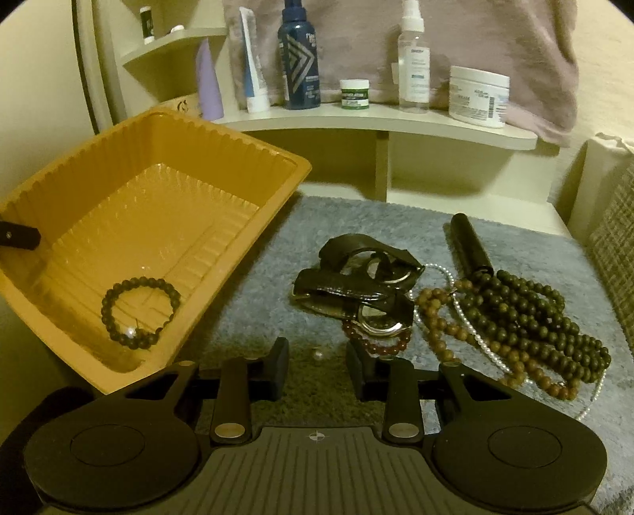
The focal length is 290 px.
Give me the depth of the small green jar seen at (355, 95).
A. 498 millimeters
B. 147 millimeters
C. 270 millimeters
Answer:
C
How far back from the small pearl-like bead seen at (317, 353) is the mat seen at (258, 258) along the optical axis?
A. 155 millimeters
B. 75 millimeters
Answer:
B
Can you tell how far the dark blue bottle seen at (299, 60) is from the camera?
A. 263 millimeters
B. 130 millimeters
Answer:
A
